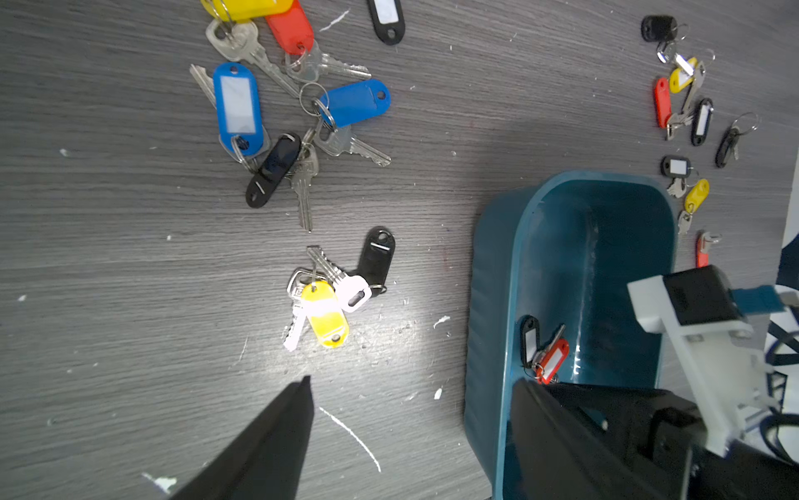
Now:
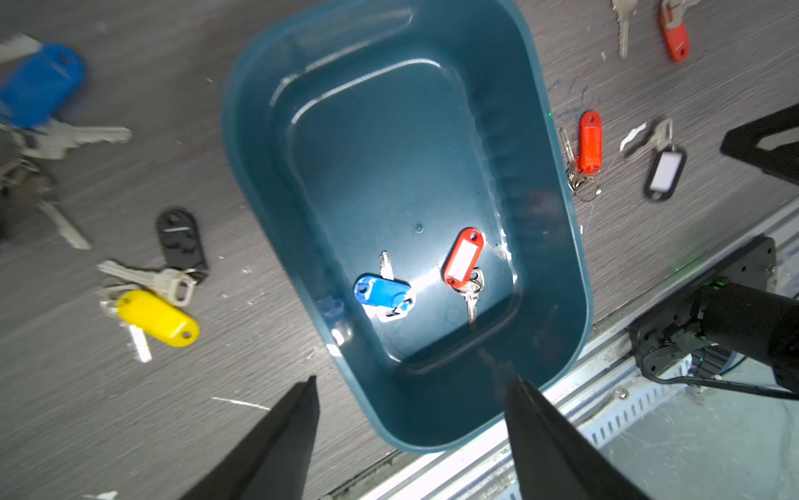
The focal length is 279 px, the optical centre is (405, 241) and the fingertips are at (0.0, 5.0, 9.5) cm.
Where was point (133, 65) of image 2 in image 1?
[414, 119]
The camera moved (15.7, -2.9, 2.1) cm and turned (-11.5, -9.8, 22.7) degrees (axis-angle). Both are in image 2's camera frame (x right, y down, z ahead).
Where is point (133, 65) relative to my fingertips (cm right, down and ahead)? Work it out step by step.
In image 1: (414, 119)
Lens distortion: small
Without the rotation = (414, 119) rotated by (11.5, 9.8, -22.7) degrees = (399, 42)
Disparity in x = 399 - 133 = 266 px
Pixels from centre = 399 - 405 = -6 px
Depth = (focal length × move right - pixels from centre × move ahead) / disparity = (279 × 15.7 - (-6) × 2.1) / 266 = (4380.3 - (-12.6)) / 266 = 4392.9 / 266 = 16.5 cm
Right of the camera ≈ -16.2 cm
Down from the camera ≈ -9.8 cm
From the fingertips = (right, down, depth) - fingertips = (-16.2, -9.8, 16.5) - (0.0, 5.0, 9.5) = (-16.2, -14.8, 7.0) cm
Is that point where the fingertips would close? no
